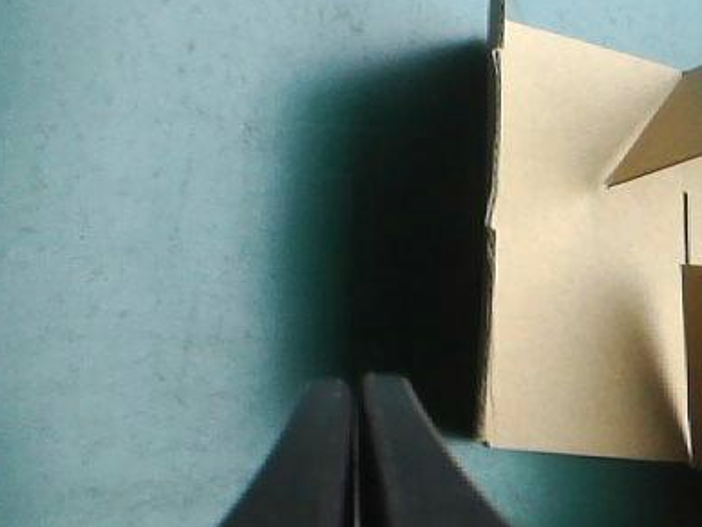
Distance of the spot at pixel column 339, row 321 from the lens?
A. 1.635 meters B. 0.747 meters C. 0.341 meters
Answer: C
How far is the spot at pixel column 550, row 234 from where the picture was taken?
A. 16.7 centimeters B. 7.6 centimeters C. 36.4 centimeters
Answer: C
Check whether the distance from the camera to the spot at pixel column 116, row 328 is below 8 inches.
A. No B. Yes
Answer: A
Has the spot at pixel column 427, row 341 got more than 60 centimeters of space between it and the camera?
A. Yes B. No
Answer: B
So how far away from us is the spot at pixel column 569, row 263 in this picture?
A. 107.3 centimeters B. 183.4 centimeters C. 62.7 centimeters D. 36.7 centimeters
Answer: D
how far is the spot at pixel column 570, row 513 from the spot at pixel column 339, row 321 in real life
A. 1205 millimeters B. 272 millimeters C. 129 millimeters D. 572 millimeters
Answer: C
